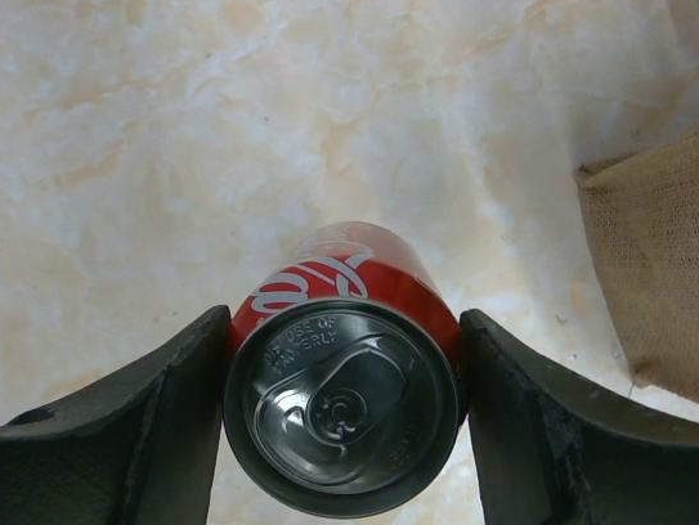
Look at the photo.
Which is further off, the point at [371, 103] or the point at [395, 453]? That would be the point at [371, 103].
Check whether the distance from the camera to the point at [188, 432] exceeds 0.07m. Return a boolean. True
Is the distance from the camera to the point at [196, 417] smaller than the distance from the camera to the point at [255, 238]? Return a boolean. True
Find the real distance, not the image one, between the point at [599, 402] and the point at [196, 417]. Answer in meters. I'd say 0.078m.
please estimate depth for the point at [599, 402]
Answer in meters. Looks like 0.081m.
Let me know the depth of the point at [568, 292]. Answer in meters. Maybe 0.313m.
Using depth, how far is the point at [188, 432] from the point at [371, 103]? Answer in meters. Somewhere around 0.263m.
